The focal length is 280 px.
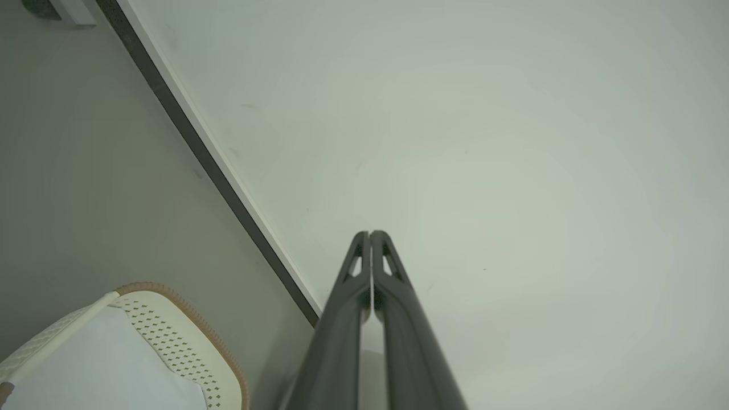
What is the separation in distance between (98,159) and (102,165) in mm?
12

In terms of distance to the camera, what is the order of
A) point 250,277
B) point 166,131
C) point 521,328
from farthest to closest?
1. point 521,328
2. point 250,277
3. point 166,131

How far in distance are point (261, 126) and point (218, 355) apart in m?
0.47

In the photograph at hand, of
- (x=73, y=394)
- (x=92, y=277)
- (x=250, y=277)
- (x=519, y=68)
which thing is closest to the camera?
(x=73, y=394)

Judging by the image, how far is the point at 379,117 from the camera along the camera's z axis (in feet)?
1.93

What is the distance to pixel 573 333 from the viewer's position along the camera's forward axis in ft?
2.78

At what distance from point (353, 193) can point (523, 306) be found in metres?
0.60

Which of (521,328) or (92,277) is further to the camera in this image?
(521,328)

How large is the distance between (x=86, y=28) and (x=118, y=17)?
9.6cm

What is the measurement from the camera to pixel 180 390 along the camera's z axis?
0.45 meters

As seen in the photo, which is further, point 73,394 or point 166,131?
point 166,131

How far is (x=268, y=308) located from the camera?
0.78 metres

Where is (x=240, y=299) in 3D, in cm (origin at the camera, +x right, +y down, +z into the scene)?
(-31.5, 20.3, 69.3)

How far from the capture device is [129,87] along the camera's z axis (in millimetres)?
542

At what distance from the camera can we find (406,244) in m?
0.75

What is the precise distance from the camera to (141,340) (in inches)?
16.16

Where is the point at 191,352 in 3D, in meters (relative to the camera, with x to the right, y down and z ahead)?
(-0.277, 0.212, 0.430)

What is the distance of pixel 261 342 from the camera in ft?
2.35

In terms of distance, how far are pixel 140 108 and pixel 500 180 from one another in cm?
79.6

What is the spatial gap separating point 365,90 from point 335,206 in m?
0.29

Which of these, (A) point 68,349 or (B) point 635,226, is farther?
(B) point 635,226

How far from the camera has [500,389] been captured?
1040 millimetres

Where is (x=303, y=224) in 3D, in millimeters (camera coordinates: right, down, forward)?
(-166, 15, 749)
